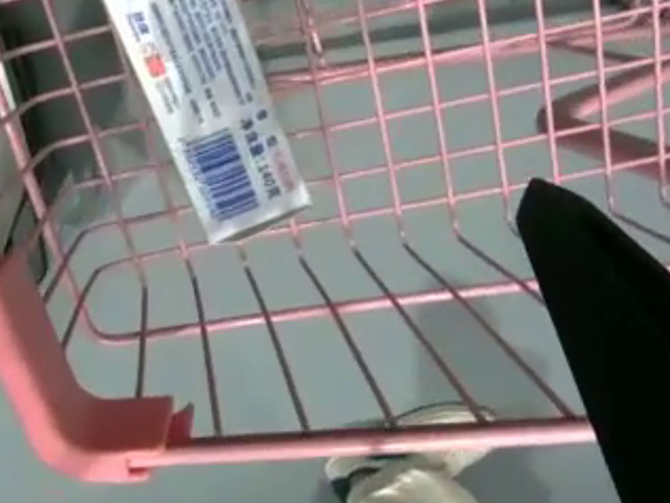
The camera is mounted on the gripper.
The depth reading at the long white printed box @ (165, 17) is 22.2 cm.
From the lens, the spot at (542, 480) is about 122.1 cm away.
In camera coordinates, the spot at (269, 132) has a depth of 24.5 cm.
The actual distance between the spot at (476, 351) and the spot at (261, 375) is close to 32.9 cm.
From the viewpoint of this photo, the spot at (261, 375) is 106.7 cm away.
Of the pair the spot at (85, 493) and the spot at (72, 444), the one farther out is the spot at (85, 493).
